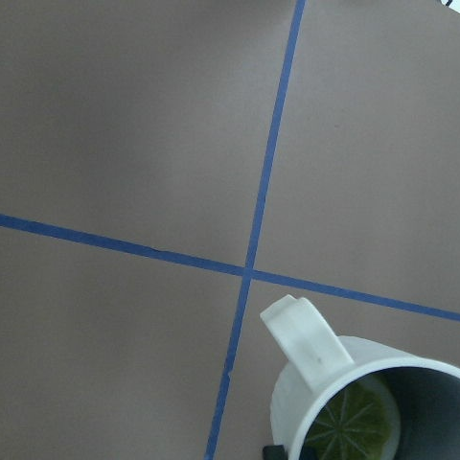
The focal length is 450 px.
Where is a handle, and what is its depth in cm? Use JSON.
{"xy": [301, 331], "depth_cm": 19.1}
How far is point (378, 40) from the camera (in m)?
0.538
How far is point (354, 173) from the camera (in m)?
0.517
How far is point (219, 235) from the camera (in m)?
0.450
